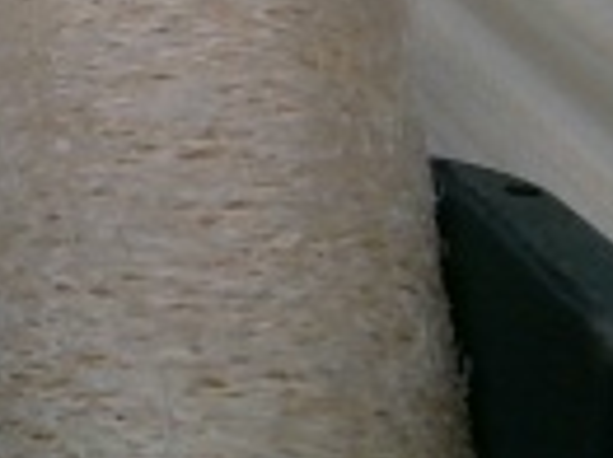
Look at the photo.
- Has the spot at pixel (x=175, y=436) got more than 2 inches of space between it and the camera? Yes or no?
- yes
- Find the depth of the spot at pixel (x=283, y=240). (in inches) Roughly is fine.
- 3 inches
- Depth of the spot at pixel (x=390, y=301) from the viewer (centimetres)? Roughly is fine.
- 7 centimetres
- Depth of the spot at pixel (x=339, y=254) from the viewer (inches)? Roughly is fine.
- 3 inches
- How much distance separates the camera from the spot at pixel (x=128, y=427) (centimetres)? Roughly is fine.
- 6 centimetres
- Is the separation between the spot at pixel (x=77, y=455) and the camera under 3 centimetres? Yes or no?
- no
